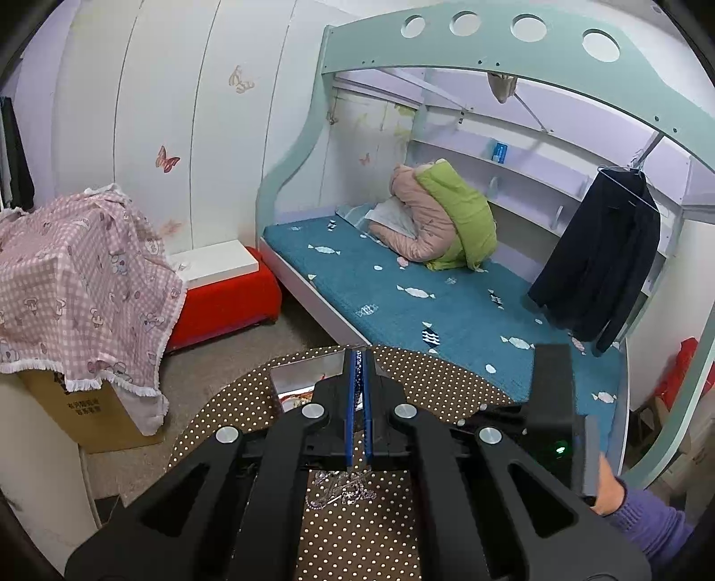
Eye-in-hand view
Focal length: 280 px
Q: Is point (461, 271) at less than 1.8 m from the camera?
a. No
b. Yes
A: b
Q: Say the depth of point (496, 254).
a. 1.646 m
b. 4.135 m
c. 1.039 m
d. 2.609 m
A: a
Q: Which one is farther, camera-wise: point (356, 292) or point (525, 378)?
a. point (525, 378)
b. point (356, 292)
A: b
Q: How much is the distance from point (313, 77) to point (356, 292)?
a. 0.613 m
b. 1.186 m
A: b
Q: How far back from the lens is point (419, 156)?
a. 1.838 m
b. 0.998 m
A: a
